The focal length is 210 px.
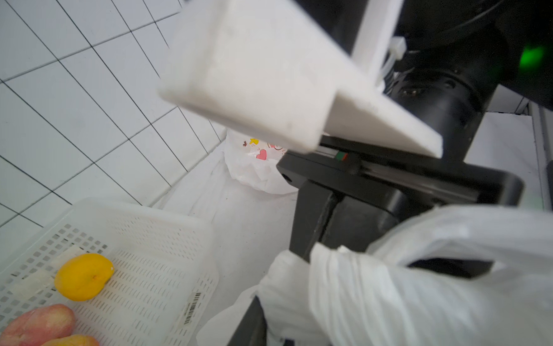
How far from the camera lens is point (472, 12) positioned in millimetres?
82

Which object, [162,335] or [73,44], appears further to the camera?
[73,44]

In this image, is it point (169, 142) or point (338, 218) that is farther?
point (169, 142)

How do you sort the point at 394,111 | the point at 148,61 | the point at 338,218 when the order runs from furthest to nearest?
the point at 148,61, the point at 338,218, the point at 394,111

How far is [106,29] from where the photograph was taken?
448 millimetres

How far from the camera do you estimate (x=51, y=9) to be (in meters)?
0.40

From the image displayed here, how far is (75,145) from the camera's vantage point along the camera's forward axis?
1.496 ft

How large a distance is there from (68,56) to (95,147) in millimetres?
158

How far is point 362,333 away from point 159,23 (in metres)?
0.65

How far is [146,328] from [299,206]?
367mm

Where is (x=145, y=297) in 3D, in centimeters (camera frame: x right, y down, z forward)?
(-21.2, 19.1, 36.2)

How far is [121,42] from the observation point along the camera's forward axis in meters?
0.47

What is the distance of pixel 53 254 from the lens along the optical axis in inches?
15.91

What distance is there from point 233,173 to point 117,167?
0.27 metres

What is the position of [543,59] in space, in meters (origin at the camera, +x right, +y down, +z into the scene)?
(0.141, -0.056, 0.098)

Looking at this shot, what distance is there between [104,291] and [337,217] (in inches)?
18.94

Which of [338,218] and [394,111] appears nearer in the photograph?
[394,111]

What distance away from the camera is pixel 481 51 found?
0.10 meters

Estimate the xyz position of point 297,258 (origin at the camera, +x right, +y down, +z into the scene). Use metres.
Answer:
(0.008, 0.031, 0.079)

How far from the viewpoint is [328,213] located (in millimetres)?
88

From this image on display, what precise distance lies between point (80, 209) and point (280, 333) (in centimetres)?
50.8

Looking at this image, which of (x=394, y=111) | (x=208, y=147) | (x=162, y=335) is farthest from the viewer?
(x=208, y=147)

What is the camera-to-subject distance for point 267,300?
0.08 m
